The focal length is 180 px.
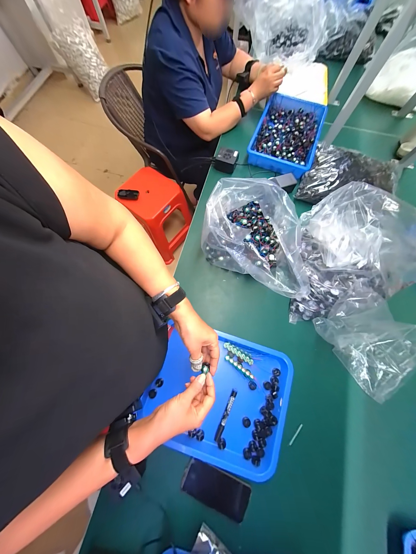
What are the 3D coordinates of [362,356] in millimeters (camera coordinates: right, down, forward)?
(455, 234, 537)

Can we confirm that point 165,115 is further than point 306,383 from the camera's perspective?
Yes

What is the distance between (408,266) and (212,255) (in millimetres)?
563

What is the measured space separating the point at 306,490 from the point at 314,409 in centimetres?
16.6

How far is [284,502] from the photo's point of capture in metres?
0.42

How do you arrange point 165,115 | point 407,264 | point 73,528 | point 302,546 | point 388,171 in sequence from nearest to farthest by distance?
point 302,546, point 407,264, point 388,171, point 165,115, point 73,528

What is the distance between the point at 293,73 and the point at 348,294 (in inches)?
46.44

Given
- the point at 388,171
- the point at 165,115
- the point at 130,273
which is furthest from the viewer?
the point at 165,115

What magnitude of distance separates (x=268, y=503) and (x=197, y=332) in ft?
1.55

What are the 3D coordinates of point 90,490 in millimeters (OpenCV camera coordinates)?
(-171, 311, 265)

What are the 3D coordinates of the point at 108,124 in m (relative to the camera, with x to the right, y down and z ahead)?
(-1.116, -1.718, 2.053)

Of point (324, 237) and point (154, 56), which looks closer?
point (324, 237)

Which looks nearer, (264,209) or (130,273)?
(130,273)

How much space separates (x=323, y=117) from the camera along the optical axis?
748 mm

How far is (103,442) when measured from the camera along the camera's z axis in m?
0.29

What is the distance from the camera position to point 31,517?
0.23 metres

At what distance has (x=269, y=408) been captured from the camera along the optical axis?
49.3cm

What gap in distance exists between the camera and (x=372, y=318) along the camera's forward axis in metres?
0.47

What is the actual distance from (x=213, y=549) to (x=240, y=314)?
1.604 ft

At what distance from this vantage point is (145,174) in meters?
1.05

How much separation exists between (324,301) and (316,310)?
37 millimetres

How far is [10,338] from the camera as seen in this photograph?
14.2cm

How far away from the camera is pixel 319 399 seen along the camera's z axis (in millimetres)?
514
